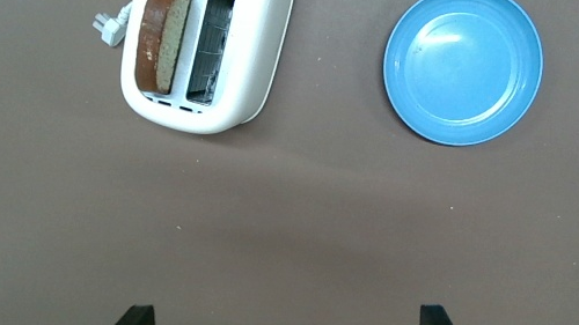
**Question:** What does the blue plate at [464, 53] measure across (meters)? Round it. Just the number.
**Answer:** 0.20

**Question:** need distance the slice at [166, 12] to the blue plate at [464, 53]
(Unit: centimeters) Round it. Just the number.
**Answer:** 37

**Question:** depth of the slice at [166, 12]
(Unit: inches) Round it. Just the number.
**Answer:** 15

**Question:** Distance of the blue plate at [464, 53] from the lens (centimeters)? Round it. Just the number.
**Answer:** 57

